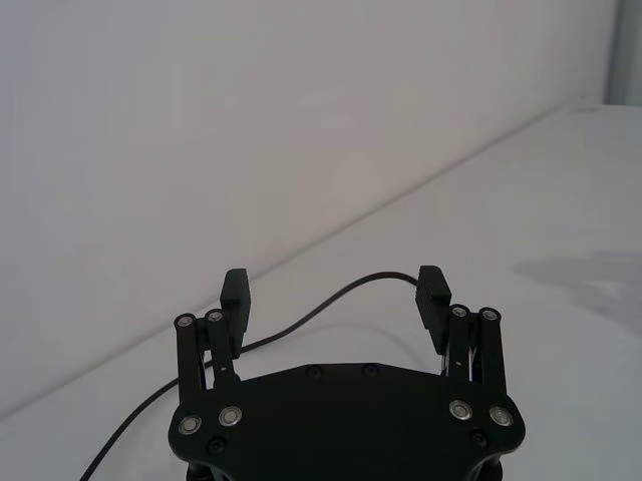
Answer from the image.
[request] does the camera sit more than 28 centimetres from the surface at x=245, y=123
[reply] yes
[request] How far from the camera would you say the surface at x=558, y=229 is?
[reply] 41.4 centimetres
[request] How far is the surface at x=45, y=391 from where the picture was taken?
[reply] 38.6 centimetres
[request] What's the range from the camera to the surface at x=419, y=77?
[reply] 51.0 centimetres
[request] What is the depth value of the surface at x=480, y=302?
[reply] 35.6 centimetres
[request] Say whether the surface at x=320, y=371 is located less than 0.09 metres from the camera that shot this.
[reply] no
